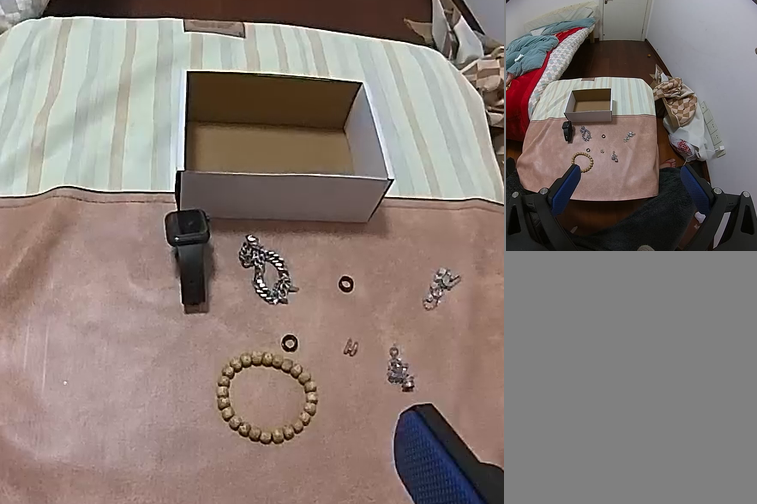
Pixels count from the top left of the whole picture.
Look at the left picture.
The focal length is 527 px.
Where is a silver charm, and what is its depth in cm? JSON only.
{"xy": [398, 369], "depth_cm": 40.5}
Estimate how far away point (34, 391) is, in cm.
39.2
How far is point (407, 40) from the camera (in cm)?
130.2
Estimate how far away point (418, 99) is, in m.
0.55
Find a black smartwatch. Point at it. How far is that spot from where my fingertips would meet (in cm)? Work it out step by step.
Where the fingertips would meet: at (175, 389), depth ≈ 13.1 cm
Black smartwatch: at (189, 256), depth ≈ 40.7 cm
Forward = object depth - fingertip depth = 40.7 - 13.1 = 27.6 cm
Right of the fingertips ≈ 1.1 cm
Down from the fingertips ≈ -3.2 cm
Total distance = √(forward² + right² + down²) = √(27.6² + 1.1² + (-3.2)²) = 27.8 cm
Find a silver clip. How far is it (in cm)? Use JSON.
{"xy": [441, 288], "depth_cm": 44.0}
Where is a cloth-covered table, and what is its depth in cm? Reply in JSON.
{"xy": [35, 357], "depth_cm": 40.6}
